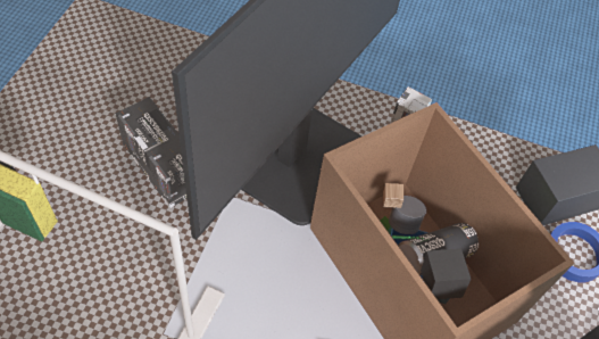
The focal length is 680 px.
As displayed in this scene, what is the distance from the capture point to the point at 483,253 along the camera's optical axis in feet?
3.457

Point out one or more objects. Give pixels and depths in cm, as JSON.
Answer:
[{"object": "can", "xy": [440, 241], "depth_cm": 97.7}, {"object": "sponge", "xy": [18, 201], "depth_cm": 76.8}]

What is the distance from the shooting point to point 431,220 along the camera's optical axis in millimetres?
1152

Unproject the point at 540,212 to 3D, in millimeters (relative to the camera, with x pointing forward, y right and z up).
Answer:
(1147, 409, -72)

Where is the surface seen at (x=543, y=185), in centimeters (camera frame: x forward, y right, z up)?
(112.0, 40.5, -2.7)

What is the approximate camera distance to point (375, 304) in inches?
39.63

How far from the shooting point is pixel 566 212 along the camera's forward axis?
1149 mm

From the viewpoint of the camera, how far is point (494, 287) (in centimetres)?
106.6

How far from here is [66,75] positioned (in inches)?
49.85

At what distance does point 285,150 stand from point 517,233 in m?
0.402

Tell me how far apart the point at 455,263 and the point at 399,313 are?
10.8cm

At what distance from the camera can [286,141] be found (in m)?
1.124

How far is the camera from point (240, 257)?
1091 mm

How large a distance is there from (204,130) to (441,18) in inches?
76.39

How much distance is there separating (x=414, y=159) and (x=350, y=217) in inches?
8.65
